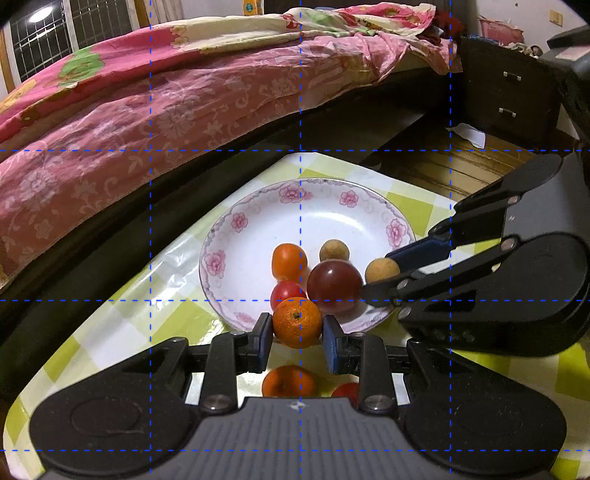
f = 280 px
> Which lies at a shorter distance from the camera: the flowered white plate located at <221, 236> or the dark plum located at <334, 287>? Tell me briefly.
The nearer one is the dark plum.
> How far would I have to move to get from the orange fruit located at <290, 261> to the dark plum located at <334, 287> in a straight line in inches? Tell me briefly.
My estimate is 2 inches.
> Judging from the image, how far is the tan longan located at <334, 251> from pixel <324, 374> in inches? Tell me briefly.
The distance is about 4 inches.
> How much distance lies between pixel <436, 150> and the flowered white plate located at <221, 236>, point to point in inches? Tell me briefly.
Roughly 40 inches in a straight line.
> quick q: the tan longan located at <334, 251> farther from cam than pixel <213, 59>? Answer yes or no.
no
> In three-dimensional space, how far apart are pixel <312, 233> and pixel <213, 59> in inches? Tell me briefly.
Estimated: 10 inches.
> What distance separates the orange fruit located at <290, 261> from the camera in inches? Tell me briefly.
9 inches.
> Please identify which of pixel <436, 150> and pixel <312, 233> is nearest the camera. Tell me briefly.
Pixel <312, 233> is nearer the lens.
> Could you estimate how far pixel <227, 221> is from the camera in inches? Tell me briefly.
Around 10 inches.
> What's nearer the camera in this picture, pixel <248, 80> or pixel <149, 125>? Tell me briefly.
Pixel <149, 125> is the nearer one.
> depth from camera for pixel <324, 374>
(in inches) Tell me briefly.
It's about 7 inches away.
